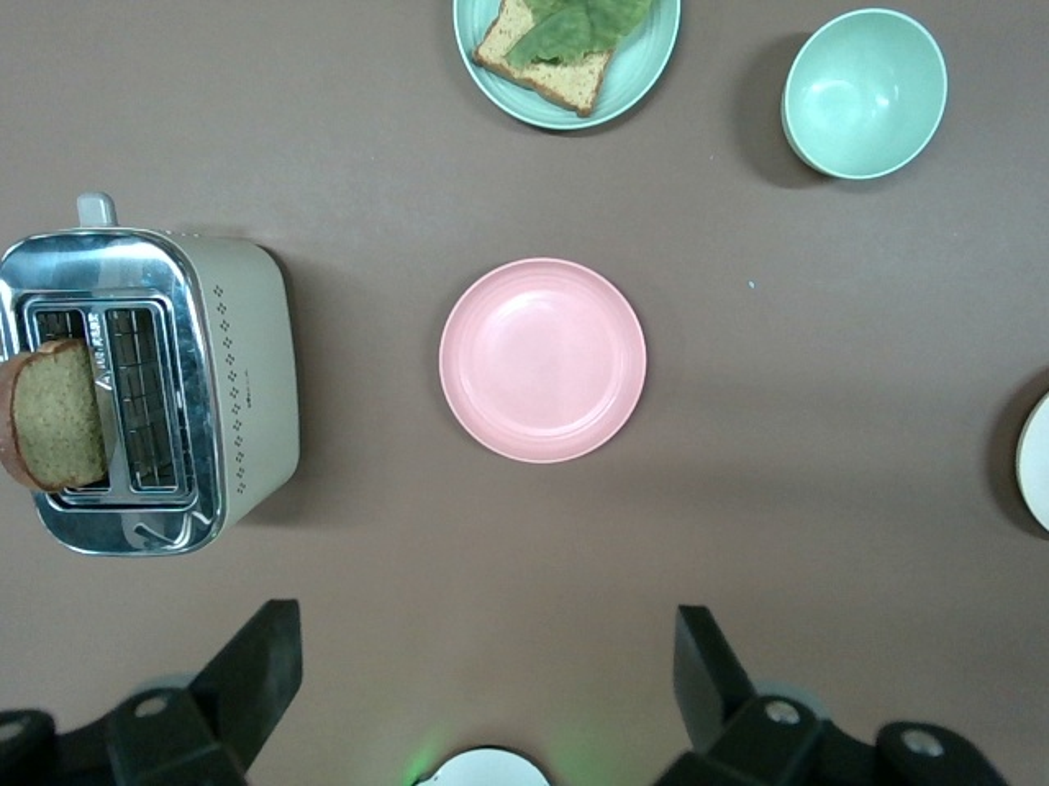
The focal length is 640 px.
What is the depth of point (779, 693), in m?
0.690
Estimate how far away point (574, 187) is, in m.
0.600
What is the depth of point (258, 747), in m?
0.127
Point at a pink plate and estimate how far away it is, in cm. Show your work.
Location: (543, 359)
Edges: (438, 361), (646, 361)
Size in pixels = 646 - 438 = 208 px
Actual size ~ 20.3 cm
Depth = focal length * actual size / size in pixels = 640 * 20.3 / 208 = 62.5 cm
